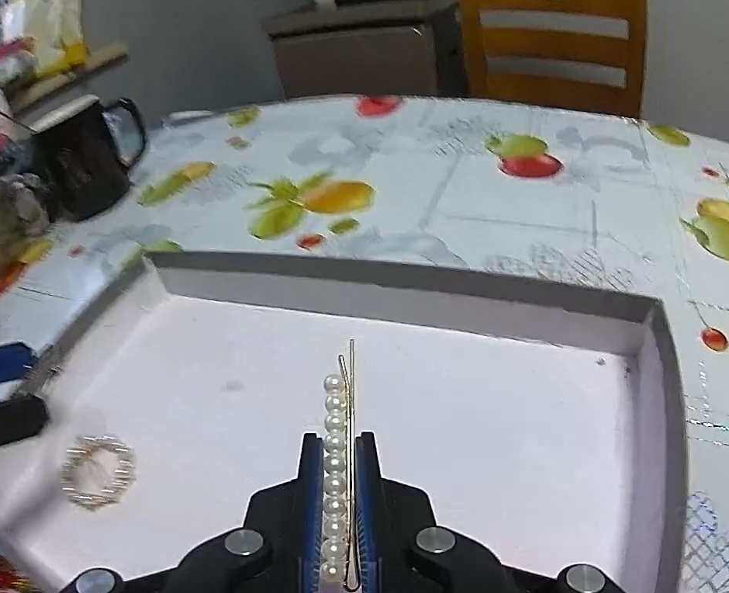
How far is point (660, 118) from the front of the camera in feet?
3.404

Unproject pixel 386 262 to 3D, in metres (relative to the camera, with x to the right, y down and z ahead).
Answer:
(0.010, -0.016, 0.222)

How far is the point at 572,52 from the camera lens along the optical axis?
0.855m

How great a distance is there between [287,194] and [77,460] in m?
0.259

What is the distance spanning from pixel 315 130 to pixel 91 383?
349 millimetres

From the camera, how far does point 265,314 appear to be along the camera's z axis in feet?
0.869

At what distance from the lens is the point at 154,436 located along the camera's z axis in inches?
8.25

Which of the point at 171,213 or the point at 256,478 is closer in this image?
the point at 256,478

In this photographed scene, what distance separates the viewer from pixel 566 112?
0.440 metres

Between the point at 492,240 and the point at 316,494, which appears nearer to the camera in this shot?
the point at 316,494

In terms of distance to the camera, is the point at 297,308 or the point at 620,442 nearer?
the point at 620,442

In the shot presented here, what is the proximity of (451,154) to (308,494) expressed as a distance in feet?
1.157

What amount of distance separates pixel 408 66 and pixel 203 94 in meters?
0.662

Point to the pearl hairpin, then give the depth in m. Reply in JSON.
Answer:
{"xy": [336, 470], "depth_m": 0.106}

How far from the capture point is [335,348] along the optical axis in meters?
0.235

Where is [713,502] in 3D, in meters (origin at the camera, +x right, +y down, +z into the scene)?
(0.143, 0.078, 0.140)

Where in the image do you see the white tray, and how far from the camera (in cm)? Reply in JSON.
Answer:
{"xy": [662, 369], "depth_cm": 15.9}

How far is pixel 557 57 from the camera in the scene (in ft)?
2.880

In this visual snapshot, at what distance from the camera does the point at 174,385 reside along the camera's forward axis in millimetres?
235
